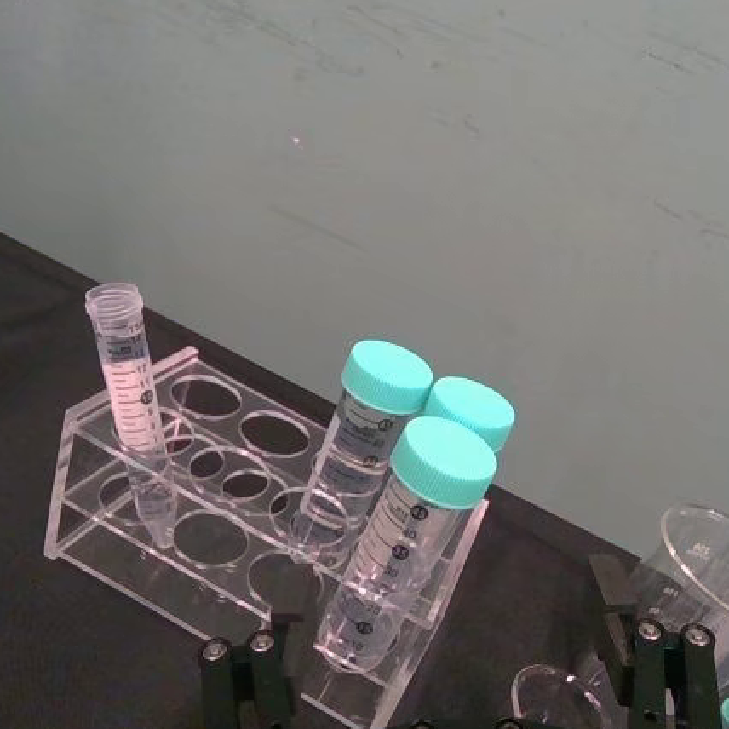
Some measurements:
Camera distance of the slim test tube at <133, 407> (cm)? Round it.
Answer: approx. 24 cm
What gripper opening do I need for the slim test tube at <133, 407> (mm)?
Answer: approx. 16 mm
